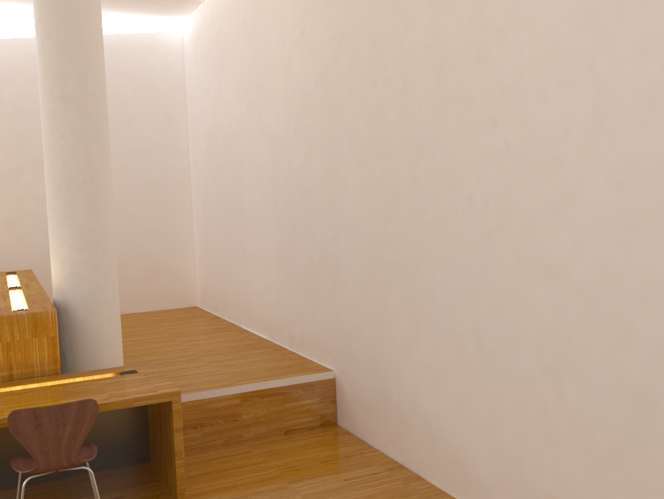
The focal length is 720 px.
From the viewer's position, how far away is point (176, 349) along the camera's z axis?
5.86 meters

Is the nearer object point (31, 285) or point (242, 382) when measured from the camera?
point (242, 382)

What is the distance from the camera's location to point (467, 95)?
11.1 feet

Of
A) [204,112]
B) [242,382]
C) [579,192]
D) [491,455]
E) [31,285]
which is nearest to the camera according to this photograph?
[579,192]

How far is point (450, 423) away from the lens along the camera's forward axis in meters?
3.71

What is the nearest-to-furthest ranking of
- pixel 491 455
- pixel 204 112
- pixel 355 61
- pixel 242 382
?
pixel 491 455 < pixel 355 61 < pixel 242 382 < pixel 204 112

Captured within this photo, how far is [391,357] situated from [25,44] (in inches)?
215

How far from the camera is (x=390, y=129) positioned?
404 centimetres

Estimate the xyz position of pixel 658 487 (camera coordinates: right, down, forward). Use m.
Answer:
(1.15, 0.83, 2.55)

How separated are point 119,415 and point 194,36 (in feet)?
15.3

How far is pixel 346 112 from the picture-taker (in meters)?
4.52

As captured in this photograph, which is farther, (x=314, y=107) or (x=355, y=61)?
(x=314, y=107)

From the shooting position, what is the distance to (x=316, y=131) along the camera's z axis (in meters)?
4.95

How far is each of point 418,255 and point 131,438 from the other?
6.79 feet

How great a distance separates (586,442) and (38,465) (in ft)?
7.78

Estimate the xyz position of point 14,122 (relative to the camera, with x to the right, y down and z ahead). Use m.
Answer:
(-3.28, -1.31, 7.33)

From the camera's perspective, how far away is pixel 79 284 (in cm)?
462

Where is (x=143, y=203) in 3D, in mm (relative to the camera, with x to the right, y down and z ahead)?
(-2101, -513, 7929)

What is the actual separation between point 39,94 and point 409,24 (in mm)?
2473

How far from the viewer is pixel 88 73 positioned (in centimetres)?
459

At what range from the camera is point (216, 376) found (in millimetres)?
4919

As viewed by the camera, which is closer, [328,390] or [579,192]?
[579,192]

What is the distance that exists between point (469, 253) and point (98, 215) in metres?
2.51
